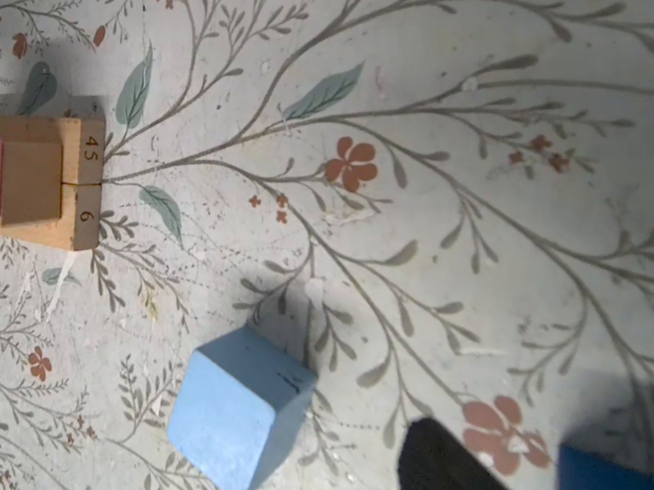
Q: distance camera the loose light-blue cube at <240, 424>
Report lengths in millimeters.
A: about 159 mm
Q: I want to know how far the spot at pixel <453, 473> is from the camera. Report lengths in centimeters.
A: about 9.4 cm
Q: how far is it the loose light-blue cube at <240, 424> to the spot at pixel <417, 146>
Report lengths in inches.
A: about 3.5 in
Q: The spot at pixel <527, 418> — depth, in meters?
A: about 0.163 m
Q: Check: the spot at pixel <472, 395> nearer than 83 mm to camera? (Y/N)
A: N
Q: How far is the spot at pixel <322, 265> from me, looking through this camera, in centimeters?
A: about 17.7 cm
